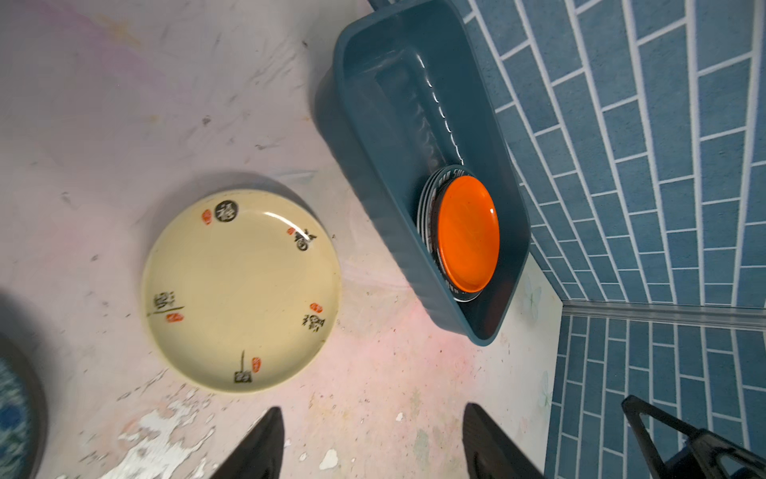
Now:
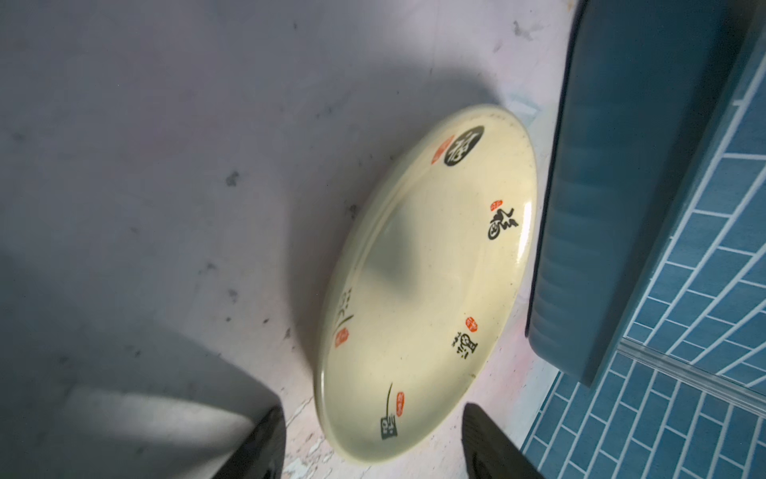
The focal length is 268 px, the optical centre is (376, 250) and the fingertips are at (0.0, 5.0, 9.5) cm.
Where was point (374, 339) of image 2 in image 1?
[210, 319]
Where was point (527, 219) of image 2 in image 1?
[322, 231]
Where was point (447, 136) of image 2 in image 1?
[199, 209]
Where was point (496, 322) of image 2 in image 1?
[334, 301]
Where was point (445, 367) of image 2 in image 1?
[298, 339]
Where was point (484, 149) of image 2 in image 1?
[248, 208]
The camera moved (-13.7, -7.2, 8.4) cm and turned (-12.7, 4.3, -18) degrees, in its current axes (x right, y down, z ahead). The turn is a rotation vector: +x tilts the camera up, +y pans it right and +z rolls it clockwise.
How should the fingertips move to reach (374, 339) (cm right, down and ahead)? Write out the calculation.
In image 1: (210, 319)
Lens distortion: small
With the camera's turn undone = (210, 319) rotated by (12.7, -4.3, 18) degrees = (178, 201)
Disparity in x = 178 - 374 = -196 px
Pixels from centre = 178 - 376 = -198 px
Depth = (focal length · move right - pixels from centre · move ahead) / disparity = (268 · (-13.7) - (-198) · 8.4) / (-196) = (-3671.6 - (-1663.2)) / (-196) = -2008.4 / (-196) = 10.2 cm
Right of the camera ≈ -0.1 cm
Down from the camera ≈ 3.2 cm
From the fingertips = (right, down, depth) - fingertips = (-0.1, 3.2, 10.2) - (0.0, 5.0, 9.5) = (-0.1, -1.8, 0.7) cm
Between the fingers? no
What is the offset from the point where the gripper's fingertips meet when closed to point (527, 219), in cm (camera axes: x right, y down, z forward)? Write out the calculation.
In image 1: (322, 231)
Lens distortion: small
With the camera's turn undone = (322, 231) rotated by (12.7, -4.3, 18) degrees = (317, 149)
Disparity in x = 317 - 527 = -210 px
Pixels from centre = 317 - 376 = -59 px
Depth = (focal length · move right - pixels from centre · move ahead) / disparity = (268 · (-13.7) - (-59) · 8.4) / (-210) = (-3671.6 - (-495.6)) / (-210) = -3176 / (-210) = 15.1 cm
Right of the camera = (x - centre x) · depth / focal length = (527 - 376) · 15.1 / 268 = 8.5 cm
Down from the camera = (y - centre y) · depth / focal length = (219 - 250) · 15.1 / 268 = -1.7 cm
From the fingertips = (right, down, depth) - fingertips = (8.5, -1.7, 15.1) - (0.0, 5.0, 9.5) = (8.5, -6.7, 5.6) cm
Between the fingers? no
